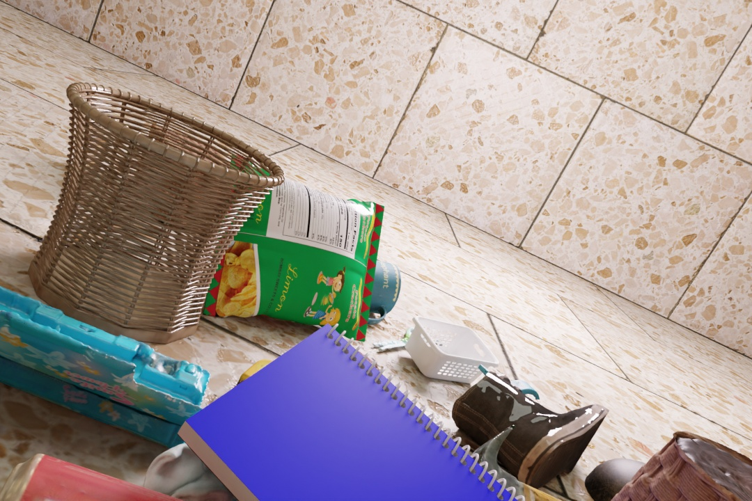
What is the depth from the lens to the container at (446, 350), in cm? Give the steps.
Edge pixels: (406, 343), (499, 364)
Actual span parallel to the image plane ≈ 13.5 cm
Span in the image = sqrt((499 - 406)^2 + (364 - 343)^2) = 95 px
Focal length ≈ 640 px
Depth = focal length * actual span / span in the image = 640 * 13.5 / 95 = 90.9 cm
